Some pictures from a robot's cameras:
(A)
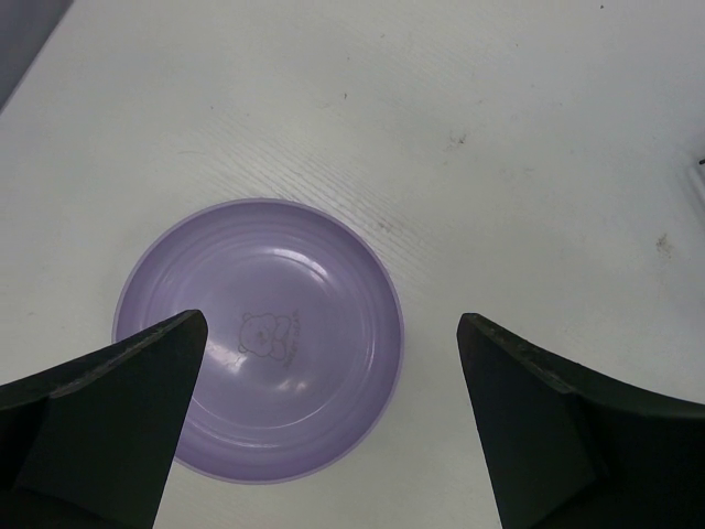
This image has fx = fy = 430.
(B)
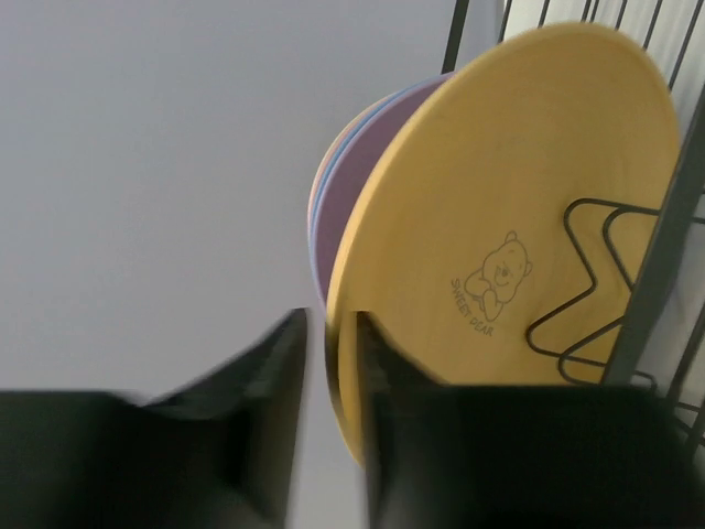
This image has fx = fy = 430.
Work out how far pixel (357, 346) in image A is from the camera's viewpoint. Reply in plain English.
From where the picture was taken, pixel (357, 346) in image A is about 32 cm away.

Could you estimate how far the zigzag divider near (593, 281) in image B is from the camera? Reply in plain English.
The distance from the camera to the zigzag divider near (593, 281) in image B is 21 cm.

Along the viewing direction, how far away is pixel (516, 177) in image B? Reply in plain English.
Pixel (516, 177) in image B is at a depth of 18 cm.

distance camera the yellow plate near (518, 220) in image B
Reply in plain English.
The yellow plate near (518, 220) in image B is at a depth of 19 cm.

